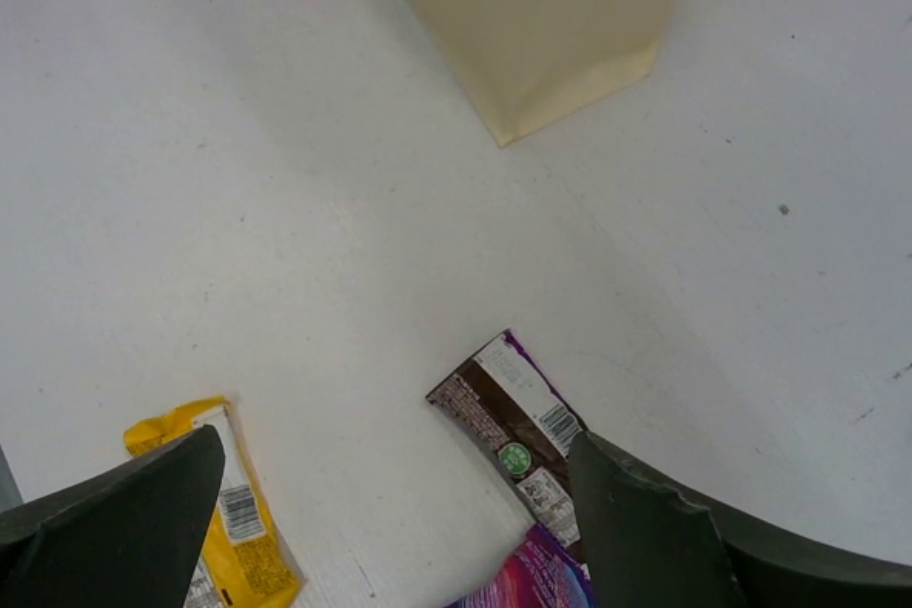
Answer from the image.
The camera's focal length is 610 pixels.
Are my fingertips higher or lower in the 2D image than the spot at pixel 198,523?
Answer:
higher
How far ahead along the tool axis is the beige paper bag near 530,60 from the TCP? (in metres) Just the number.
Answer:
0.272
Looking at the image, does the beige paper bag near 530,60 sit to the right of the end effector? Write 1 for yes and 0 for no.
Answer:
1
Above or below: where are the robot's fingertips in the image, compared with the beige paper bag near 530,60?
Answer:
below
